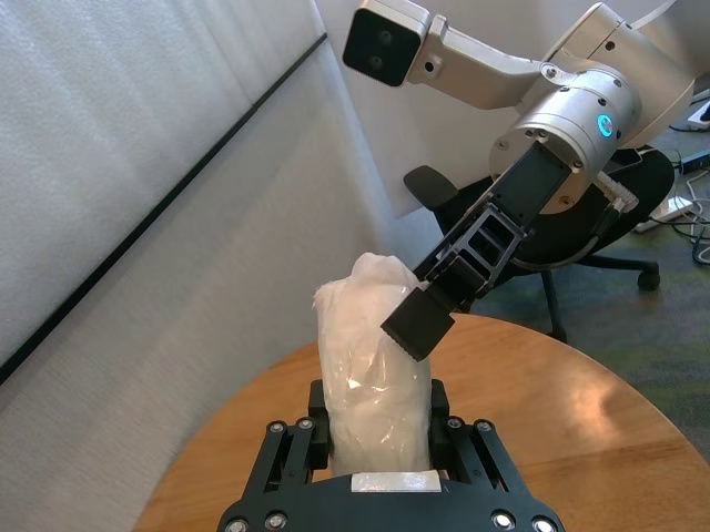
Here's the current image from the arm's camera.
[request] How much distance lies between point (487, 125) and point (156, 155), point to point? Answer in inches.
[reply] 33.0 inches
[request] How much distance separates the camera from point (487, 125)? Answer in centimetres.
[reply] 111.8 centimetres
